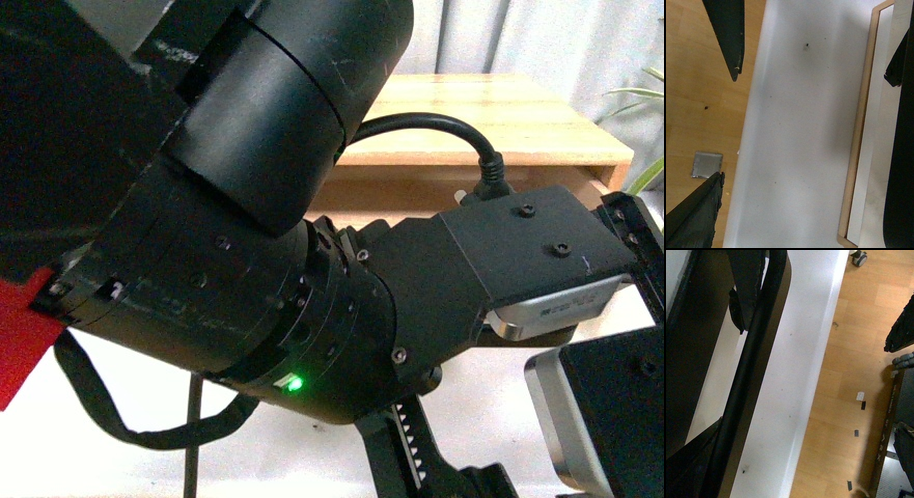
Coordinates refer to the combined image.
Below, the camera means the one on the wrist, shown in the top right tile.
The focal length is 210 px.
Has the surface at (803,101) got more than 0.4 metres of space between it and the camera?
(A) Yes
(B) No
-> B
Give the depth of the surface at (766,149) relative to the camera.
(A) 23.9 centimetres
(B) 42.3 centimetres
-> A
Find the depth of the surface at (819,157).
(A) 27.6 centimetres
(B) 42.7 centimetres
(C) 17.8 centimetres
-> A
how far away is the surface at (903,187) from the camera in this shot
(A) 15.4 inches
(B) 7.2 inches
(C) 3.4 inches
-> C
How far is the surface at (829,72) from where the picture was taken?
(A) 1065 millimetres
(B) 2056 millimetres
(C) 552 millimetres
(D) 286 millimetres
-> D
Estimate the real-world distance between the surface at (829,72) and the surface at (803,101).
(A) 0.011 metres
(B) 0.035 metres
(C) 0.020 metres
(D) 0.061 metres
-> D
